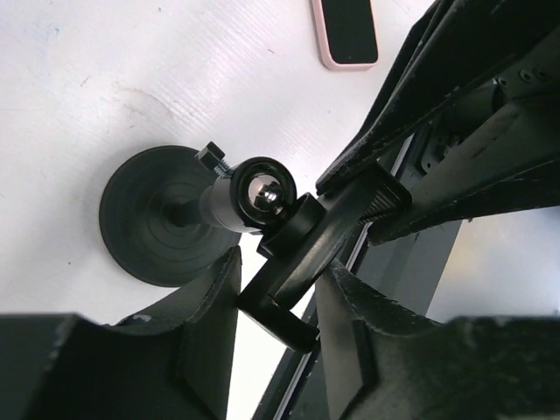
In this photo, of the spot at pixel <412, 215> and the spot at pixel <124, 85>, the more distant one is the spot at pixel <124, 85>.
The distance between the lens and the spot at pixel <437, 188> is 12.3 cm.
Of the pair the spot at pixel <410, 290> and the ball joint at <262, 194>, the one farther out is the spot at pixel <410, 290>.
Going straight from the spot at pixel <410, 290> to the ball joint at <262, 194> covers 34.5 cm.
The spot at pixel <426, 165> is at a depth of 42.5 cm.
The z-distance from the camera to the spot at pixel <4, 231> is 22.6 cm.
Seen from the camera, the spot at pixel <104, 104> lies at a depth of 25.5 cm.
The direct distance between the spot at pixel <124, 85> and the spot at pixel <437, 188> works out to 24.2 cm.
